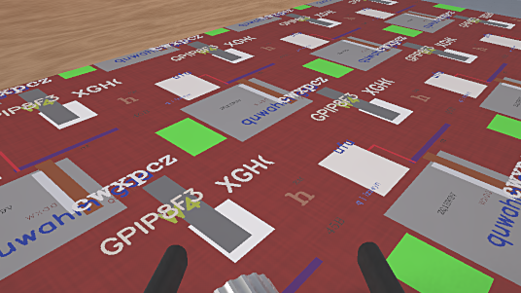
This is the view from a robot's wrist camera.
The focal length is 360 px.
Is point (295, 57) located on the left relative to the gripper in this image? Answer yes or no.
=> no
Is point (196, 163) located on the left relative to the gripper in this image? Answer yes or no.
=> yes
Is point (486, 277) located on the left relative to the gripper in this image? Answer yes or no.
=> no
